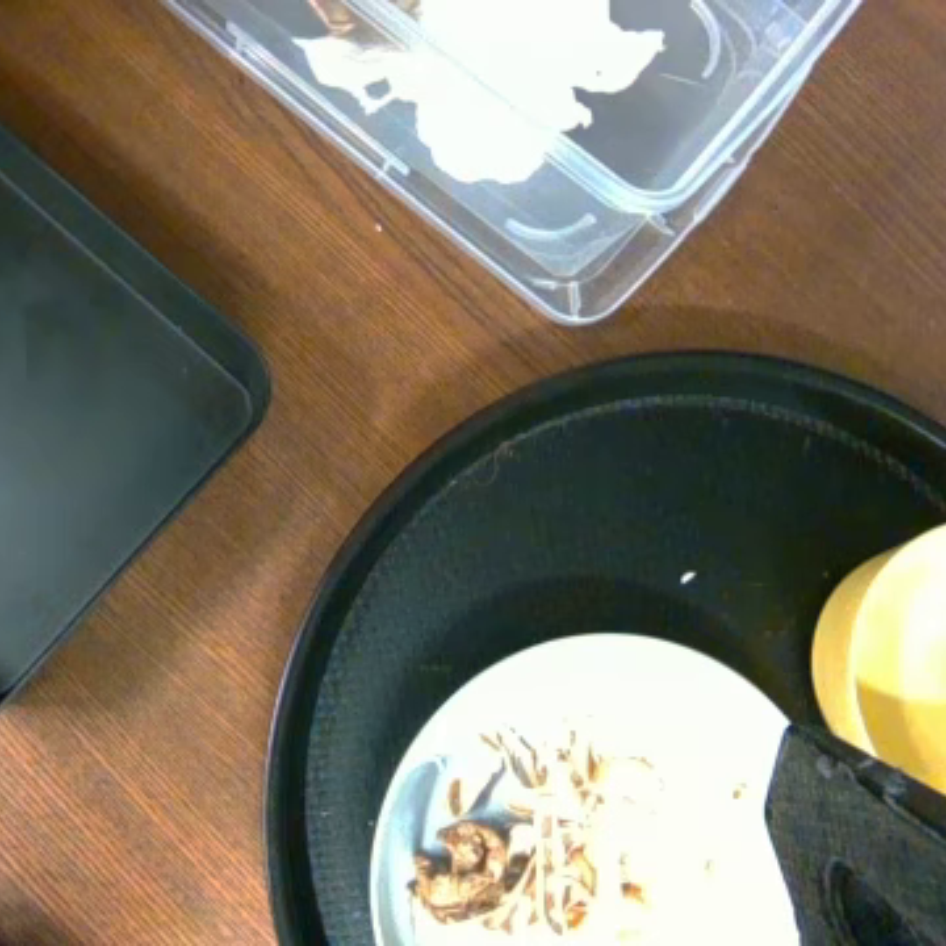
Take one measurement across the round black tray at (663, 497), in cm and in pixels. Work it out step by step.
Physical size: about 31.0 cm
Edge pixels: (272, 751), (938, 426)
Apparent size = sqrt((938 - 272)^2 + (751 - 426)^2) = 741 px
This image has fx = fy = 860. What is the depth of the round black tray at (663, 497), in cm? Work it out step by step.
Distance = focal length * physical size / apparent size = 860 * 31.0 / 741 = 36.0 cm
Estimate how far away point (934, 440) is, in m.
0.361
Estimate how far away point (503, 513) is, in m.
0.358
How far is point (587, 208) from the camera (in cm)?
37.2
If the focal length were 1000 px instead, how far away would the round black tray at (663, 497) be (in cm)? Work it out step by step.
Distance = focal length * physical size / apparent size = 1000 * 31.0 / 741 = 41.8 cm
